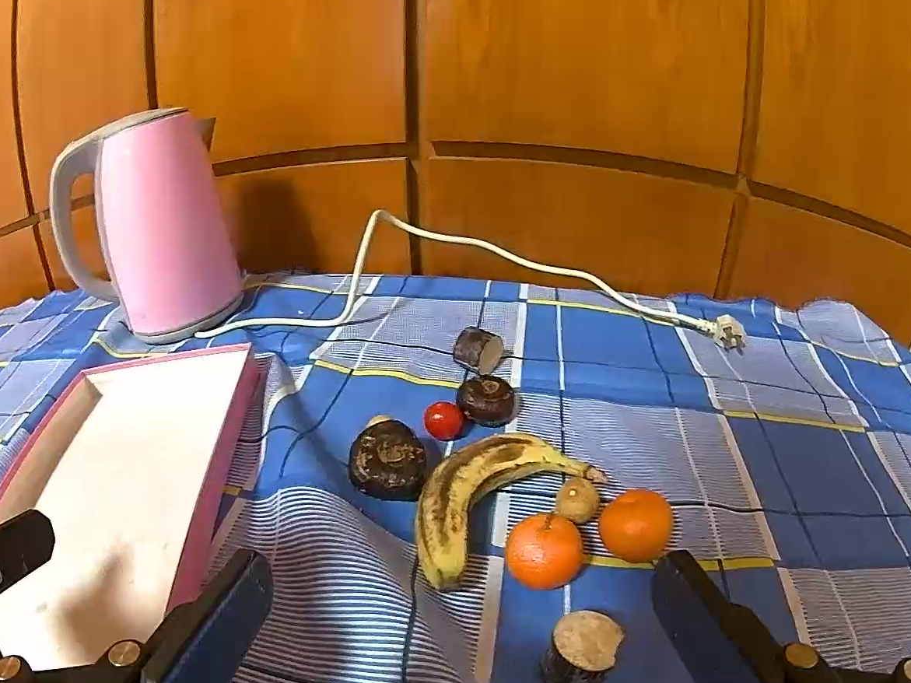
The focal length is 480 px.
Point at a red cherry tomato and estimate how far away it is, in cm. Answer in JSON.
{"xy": [443, 418], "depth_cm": 32.1}
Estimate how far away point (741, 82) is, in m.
0.373
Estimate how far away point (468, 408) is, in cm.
33.5
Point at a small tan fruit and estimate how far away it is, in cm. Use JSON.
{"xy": [577, 502], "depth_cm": 26.0}
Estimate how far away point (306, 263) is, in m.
0.588
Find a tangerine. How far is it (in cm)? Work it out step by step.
Location: (542, 548)
Opposite edges: (505, 555), (582, 547)
Size in the image = √((582 - 505)² + (555 - 547)²) = 77 px
Actual size ≈ 3.8 cm
Distance = focal length × actual size / size in the image = 480 × 3.8 / 77 = 23.7 cm
